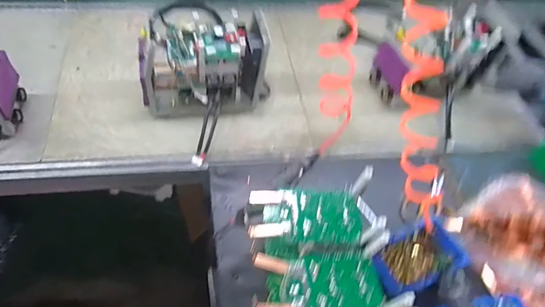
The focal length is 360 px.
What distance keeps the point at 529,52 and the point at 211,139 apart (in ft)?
4.38

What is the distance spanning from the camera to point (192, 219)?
1360 mm

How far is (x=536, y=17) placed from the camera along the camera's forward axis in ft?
5.02

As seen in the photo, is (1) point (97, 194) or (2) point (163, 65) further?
(1) point (97, 194)

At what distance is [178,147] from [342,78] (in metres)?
0.45

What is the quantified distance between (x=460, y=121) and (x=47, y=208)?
1.52m

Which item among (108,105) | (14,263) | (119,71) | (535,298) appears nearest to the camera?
(535,298)

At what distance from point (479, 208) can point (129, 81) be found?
94.5 centimetres

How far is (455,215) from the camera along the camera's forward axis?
862mm

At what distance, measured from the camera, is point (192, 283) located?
1.56 meters

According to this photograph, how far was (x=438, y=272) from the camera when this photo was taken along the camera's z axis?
753 mm

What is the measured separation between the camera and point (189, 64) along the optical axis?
2.939 feet

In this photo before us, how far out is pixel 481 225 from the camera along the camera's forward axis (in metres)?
0.87

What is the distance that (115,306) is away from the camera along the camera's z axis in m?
1.50

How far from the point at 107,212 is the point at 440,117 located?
52.20 inches

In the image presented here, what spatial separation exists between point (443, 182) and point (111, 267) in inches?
52.57

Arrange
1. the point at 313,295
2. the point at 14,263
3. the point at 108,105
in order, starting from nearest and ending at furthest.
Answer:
the point at 313,295 → the point at 108,105 → the point at 14,263

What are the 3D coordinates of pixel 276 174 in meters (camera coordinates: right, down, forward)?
(0.006, 0.049, 0.868)

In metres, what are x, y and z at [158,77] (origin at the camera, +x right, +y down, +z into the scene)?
(-0.323, -0.214, 0.992)

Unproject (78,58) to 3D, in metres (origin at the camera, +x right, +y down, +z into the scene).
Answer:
(-0.561, -0.274, 0.998)

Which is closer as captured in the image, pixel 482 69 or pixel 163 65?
pixel 163 65

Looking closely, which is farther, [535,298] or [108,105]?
[108,105]

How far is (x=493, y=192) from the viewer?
2.802ft
